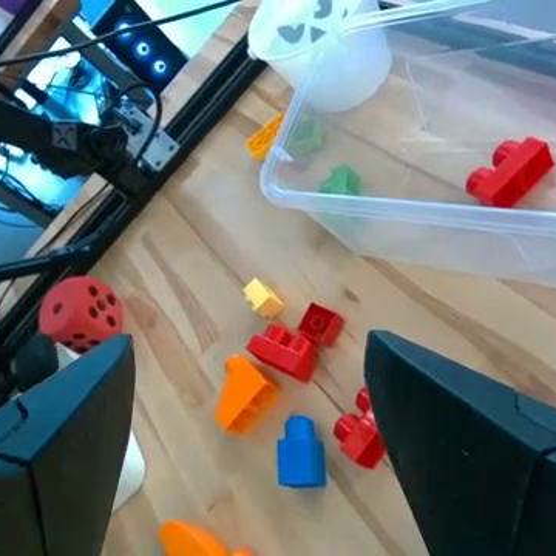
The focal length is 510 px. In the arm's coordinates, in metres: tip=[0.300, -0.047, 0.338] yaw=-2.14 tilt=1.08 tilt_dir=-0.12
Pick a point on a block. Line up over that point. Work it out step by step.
Block: pixel (298, 447)
Where the gripper would land: (549, 514)
Error right in the image ≈ -0.165 m
Error up in the image ≈ 0.063 m
Image right, in the arm's axes = (cos(yaw), sin(yaw)) = (cos(-2.14), sin(-2.14)) = (-0.539, -0.842)
Image up, in the arm's axes = (-sin(yaw), cos(yaw)) = (0.842, -0.539)
Move = error right × image right + error up × image up = -0.165 × (-0.539, -0.842) + 0.063 × (0.842, -0.539) = (0.142, 0.105) m
New position = tip + move = (0.300, -0.047) + (0.142, 0.105) = (0.442, 0.058) m
Length of the move = √(0.142² + 0.105²) = 0.177 m
Lined up before moving (within 0.02 m)? 0.177 ≥ 0.02, so no
